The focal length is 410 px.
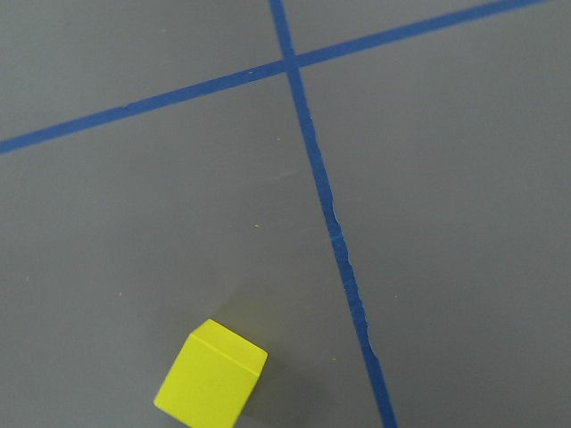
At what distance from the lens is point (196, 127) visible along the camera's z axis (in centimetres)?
30.8

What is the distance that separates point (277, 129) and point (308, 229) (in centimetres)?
7.6

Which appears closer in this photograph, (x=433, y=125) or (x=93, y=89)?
(x=433, y=125)

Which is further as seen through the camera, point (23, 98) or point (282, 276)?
point (23, 98)

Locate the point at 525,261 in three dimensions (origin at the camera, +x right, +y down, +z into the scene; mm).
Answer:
(165, 32, 286)

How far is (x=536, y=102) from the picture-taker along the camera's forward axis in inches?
11.35

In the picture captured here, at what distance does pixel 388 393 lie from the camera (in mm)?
290

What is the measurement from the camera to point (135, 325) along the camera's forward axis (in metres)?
0.31

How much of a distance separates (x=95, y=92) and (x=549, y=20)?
0.34 m

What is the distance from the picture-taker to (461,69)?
29.3cm

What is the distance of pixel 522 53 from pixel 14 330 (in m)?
0.42

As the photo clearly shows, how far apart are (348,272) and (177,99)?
0.18 m

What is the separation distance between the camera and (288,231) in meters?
0.30

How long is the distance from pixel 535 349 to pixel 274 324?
181mm

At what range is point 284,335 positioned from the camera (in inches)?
11.71

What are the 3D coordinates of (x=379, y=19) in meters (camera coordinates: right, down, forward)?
(0.068, -0.142, 0.299)

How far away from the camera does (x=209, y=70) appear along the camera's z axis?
30.8cm

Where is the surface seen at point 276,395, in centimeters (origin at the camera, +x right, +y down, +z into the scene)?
(-0.7, 12.9, 29.6)

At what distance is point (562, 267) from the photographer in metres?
0.28

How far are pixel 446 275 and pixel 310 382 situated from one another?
0.399ft
